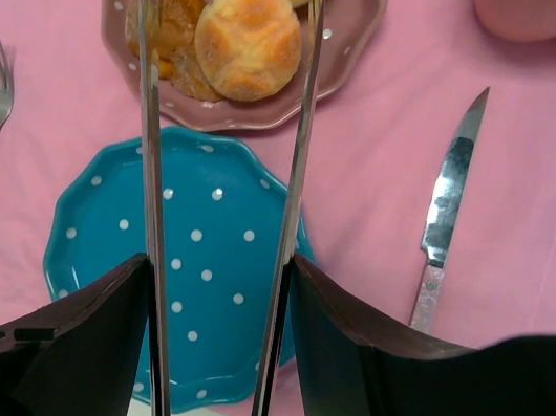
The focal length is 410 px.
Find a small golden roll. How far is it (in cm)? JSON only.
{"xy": [248, 31], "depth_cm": 23.3}
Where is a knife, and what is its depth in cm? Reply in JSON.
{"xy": [448, 191], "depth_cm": 26.5}
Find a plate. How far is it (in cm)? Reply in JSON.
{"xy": [223, 201], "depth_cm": 28.9}
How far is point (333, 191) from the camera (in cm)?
27.9
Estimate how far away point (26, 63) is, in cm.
32.3
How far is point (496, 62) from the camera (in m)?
0.259
